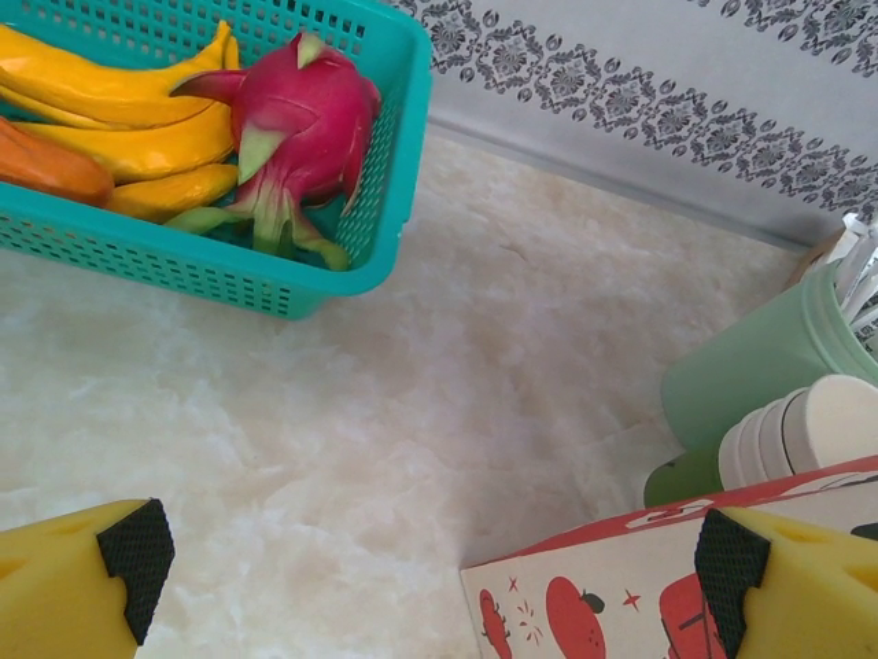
Taken left-right from the claw, the green cup at <797, 339> is located 23.0 cm right.
From the end effector fingertips to the dragon fruit at <306, 110> it is 30.9 cm.
